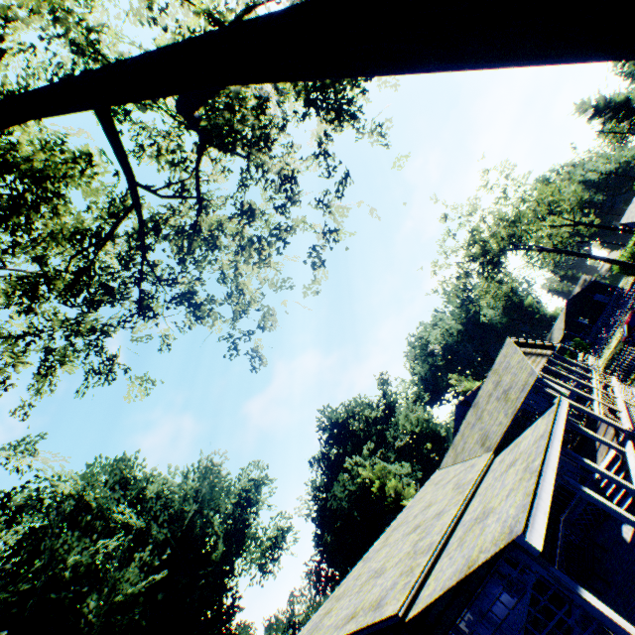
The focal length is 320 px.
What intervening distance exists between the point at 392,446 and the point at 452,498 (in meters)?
41.1

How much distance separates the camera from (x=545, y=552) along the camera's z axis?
12141mm

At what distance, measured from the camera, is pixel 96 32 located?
25.1 feet

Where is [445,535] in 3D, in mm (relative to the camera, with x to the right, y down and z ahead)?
(4063, 6886, 10039)

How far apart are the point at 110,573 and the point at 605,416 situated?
35.4 m

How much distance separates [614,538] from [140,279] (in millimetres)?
18105

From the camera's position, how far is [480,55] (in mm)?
1916

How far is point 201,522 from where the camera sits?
105ft

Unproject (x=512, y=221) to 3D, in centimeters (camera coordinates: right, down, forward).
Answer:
(2159, -1060, 3516)

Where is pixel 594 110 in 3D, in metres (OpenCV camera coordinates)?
(61.47, -45.85, 70.38)

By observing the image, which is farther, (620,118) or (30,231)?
(620,118)

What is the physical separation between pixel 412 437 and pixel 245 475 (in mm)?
25724

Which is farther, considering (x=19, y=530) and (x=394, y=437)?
(x=394, y=437)

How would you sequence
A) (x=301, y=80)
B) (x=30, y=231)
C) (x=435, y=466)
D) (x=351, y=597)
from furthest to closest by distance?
(x=435, y=466), (x=351, y=597), (x=30, y=231), (x=301, y=80)

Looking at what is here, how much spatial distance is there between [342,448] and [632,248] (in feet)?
182

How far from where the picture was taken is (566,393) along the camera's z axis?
38.9 metres

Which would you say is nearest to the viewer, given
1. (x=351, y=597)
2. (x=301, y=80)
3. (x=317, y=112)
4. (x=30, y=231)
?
(x=301, y=80)

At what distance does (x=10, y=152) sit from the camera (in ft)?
25.3

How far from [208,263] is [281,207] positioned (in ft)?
21.5

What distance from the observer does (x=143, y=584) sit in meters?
25.1

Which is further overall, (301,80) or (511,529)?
(511,529)

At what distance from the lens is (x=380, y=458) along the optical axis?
154ft

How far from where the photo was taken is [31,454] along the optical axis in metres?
29.5
